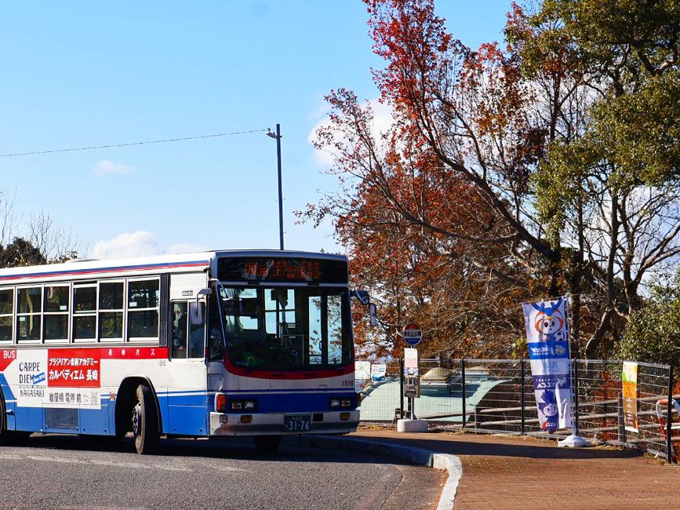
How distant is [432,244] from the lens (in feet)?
108

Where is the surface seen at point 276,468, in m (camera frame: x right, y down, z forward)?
(-0.87, 2.94, 16.66)

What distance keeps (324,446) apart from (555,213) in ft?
25.6

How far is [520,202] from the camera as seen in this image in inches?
1168

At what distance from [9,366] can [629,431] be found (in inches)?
430

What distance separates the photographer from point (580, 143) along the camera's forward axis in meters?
25.1

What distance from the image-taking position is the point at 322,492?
13905 mm

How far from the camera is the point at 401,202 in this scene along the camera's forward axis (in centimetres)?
3205

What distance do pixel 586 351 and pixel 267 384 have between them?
13.1 m

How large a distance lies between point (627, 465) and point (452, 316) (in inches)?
561

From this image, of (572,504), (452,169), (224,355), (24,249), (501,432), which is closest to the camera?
(572,504)

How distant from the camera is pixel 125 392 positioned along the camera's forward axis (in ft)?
63.6

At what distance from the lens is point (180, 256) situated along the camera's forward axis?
1870 cm

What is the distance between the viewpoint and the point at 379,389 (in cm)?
2831

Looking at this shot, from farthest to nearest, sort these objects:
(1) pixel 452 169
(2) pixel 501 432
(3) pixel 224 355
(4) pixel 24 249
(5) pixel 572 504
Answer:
1. (4) pixel 24 249
2. (1) pixel 452 169
3. (2) pixel 501 432
4. (3) pixel 224 355
5. (5) pixel 572 504

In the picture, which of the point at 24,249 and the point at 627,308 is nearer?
the point at 627,308

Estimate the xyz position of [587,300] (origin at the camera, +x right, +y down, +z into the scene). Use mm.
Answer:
(6118, 1119, 30399)

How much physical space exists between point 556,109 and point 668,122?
20.5 ft

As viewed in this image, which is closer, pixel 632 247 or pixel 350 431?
pixel 350 431

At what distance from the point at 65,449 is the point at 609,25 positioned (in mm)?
13540

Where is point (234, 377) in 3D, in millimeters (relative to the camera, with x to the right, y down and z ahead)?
(-1563, 1801, 17885)

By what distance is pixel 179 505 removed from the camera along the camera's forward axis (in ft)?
41.3

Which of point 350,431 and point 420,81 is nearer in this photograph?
point 350,431
